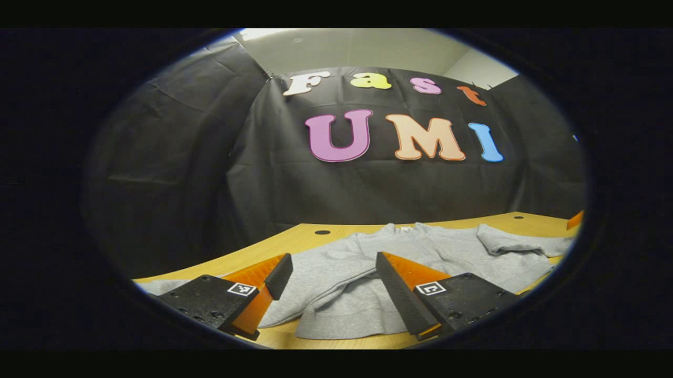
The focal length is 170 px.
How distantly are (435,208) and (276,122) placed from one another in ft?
2.991

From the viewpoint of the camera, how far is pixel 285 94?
2.578ft

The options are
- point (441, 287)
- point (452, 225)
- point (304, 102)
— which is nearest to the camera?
point (441, 287)

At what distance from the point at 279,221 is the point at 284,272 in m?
0.694

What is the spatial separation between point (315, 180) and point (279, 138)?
310 millimetres

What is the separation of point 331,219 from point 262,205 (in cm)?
34.0

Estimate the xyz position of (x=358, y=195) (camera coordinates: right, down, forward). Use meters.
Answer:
(0.101, 0.009, 0.749)

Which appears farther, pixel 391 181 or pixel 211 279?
pixel 391 181

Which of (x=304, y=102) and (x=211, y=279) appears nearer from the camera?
(x=211, y=279)

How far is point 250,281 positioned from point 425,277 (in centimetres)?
11.3

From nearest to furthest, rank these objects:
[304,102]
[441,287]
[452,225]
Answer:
[441,287]
[452,225]
[304,102]

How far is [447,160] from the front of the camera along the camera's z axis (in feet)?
2.059

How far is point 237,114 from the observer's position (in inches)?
27.38

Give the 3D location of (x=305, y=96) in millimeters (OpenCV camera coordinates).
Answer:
(-169, -609, 774)

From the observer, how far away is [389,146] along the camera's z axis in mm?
713

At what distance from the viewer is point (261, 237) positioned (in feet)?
2.433

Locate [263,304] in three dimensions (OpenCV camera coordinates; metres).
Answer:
(-0.043, 0.074, 0.071)

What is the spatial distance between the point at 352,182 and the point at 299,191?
0.249 m

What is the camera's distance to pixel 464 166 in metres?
0.595

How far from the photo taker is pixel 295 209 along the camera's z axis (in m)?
0.768

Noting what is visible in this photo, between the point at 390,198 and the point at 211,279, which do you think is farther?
the point at 390,198

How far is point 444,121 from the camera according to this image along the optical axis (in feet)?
2.087

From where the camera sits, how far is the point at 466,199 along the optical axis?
22.87 inches
